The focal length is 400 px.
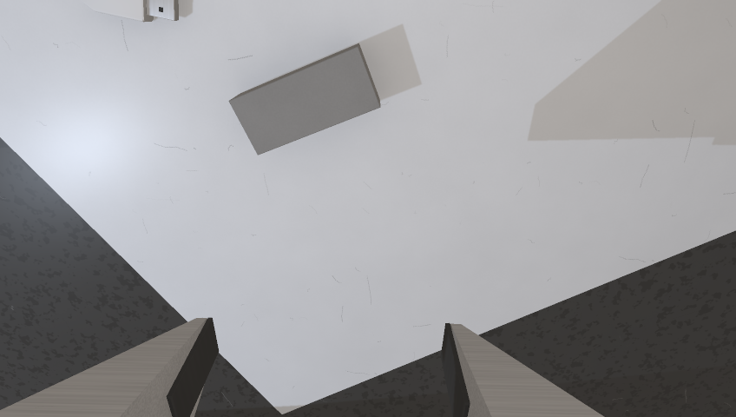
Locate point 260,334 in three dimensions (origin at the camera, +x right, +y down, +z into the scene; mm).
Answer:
(-71, 83, 263)

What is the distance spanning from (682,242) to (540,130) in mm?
116

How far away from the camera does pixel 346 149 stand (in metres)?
0.206

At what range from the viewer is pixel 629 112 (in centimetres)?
19.7

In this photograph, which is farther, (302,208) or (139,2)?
(302,208)

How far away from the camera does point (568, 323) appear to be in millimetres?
258

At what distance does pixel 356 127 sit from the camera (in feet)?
0.659

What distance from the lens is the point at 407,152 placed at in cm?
20.7

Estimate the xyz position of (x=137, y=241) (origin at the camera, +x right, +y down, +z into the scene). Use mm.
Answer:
(-134, 19, 231)

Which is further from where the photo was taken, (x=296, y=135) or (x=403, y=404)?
(x=403, y=404)

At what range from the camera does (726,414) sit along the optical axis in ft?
0.976

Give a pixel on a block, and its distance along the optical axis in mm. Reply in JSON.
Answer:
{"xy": [307, 100], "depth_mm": 177}

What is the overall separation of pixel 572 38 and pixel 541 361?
20.6cm

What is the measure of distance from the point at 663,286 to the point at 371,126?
0.205m

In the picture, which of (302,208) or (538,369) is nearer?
(302,208)

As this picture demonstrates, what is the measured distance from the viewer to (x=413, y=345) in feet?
0.876

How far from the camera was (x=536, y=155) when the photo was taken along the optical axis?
207 mm

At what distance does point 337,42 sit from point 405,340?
7.41 inches
